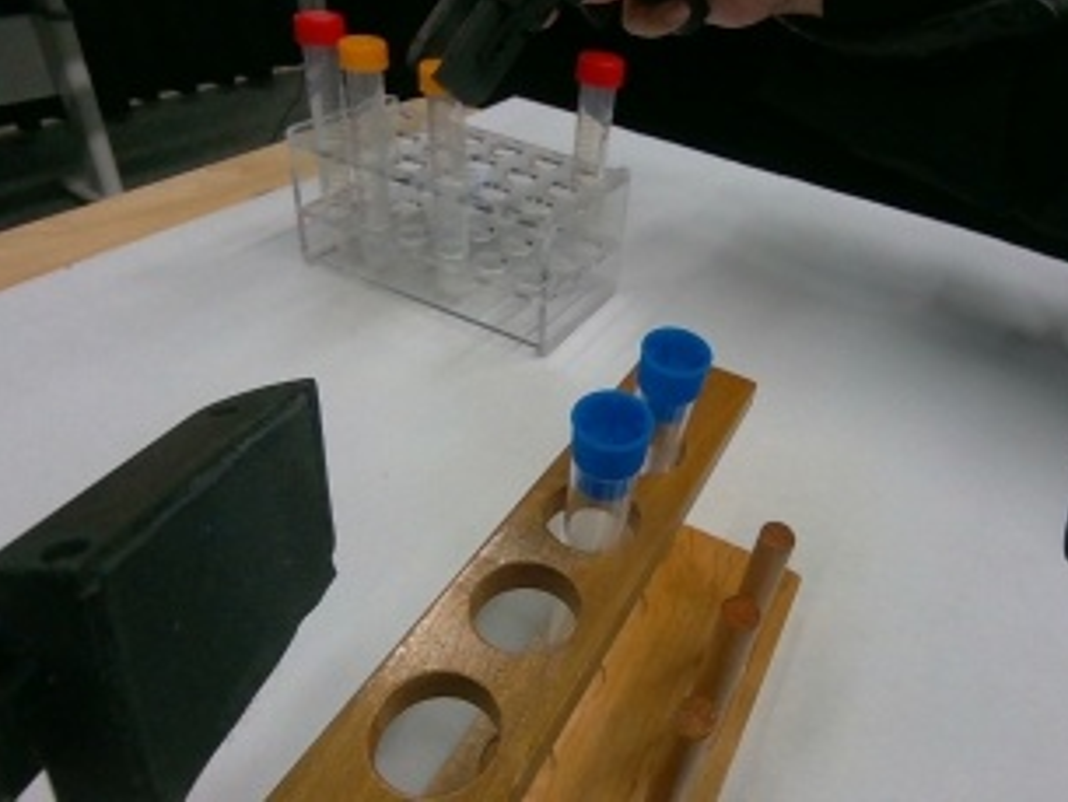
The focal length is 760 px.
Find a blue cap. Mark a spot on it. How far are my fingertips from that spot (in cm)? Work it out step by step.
Where the fingertips would meet: pixel (696, 426), depth ≈ 11.2 cm
Blue cap: pixel (674, 362), depth ≈ 17.6 cm
Ahead = object depth − fingertip depth = 17.6 − 11.2 = 6.4 cm
Right of the fingertips ≈ 0.1 cm
Down from the fingertips ≈ -1.1 cm
Total distance = √(ahead² + right² + down²) = √(6.4² + 0.1² + (-1.1)²) = 6.5 cm
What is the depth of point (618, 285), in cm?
43.4
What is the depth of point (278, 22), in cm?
238.3
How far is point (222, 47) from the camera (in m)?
2.24
